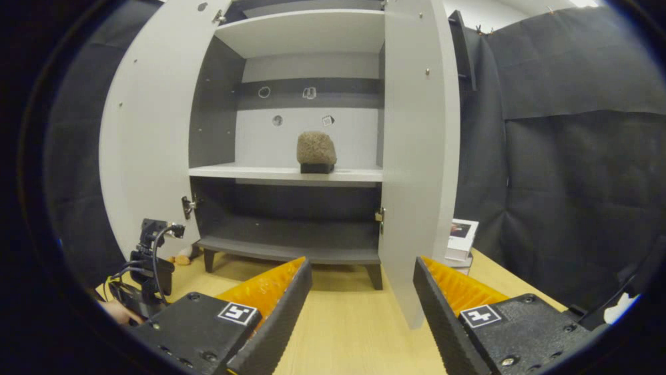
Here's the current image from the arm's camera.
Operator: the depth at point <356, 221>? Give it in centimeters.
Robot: Roughly 62.4 centimeters.
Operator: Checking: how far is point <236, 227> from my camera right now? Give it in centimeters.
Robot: That's 54.5 centimeters.
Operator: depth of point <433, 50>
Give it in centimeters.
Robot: Estimated at 14.9 centimeters.
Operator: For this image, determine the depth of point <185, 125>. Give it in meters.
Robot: That's 0.401 meters.
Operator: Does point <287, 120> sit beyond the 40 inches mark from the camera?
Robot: No.
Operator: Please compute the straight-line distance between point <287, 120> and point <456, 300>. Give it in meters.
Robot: Roughly 0.702 meters.
